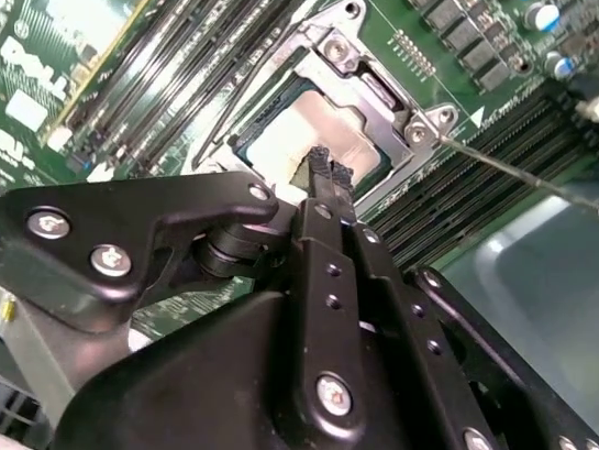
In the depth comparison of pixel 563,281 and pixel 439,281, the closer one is pixel 439,281.
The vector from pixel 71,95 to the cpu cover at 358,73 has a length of 112 mm.
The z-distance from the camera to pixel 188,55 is 156 mm.
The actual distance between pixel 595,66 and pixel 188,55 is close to 151 mm.
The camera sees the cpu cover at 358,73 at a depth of 160 mm.
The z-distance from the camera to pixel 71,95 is 166 mm.
